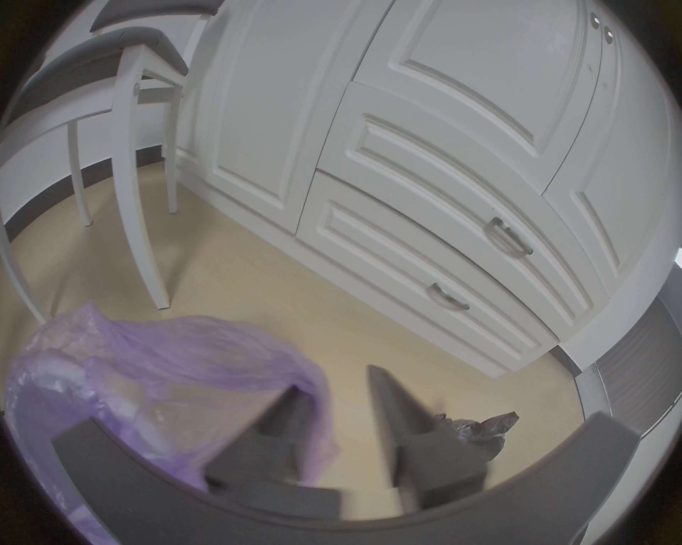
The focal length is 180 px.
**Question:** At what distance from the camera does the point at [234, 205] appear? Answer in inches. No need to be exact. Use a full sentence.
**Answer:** The estimated depth of the point at [234, 205] from the camera is 20 in.

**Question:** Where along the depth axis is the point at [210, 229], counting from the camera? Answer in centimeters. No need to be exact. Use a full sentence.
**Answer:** The distance between the lens and the point at [210, 229] is 48 cm.

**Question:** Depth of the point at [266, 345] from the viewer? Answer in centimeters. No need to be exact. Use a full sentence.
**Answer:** The distance between the lens and the point at [266, 345] is 33 cm.

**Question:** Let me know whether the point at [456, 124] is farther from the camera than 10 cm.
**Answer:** yes

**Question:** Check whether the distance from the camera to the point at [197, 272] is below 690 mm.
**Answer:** yes

